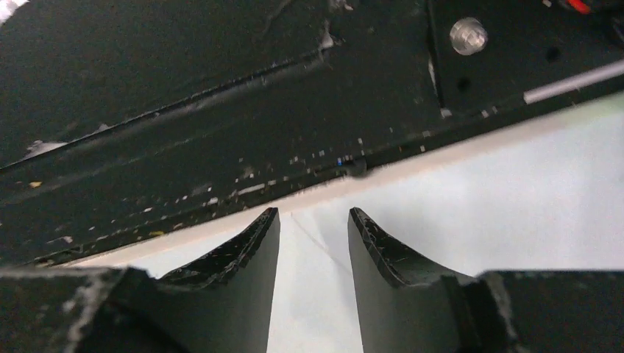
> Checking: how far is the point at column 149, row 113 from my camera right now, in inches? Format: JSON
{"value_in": 6.1}
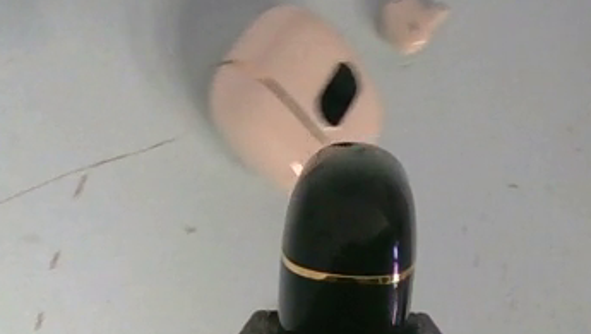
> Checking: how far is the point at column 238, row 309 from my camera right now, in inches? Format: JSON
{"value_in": 8.9}
